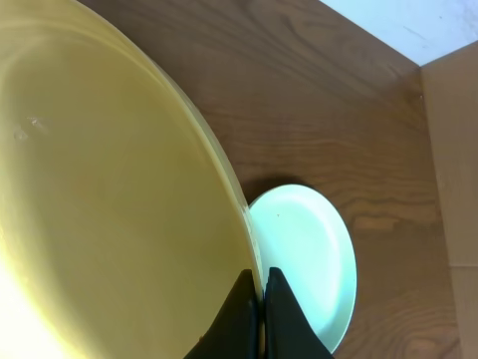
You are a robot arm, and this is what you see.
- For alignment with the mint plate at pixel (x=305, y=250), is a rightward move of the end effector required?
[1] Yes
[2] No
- 1
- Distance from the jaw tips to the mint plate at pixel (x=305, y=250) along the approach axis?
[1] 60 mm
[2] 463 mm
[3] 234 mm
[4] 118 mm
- 3
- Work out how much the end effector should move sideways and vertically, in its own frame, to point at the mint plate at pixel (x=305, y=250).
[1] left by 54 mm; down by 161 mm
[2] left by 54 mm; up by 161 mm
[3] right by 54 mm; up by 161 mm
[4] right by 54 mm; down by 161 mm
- 4
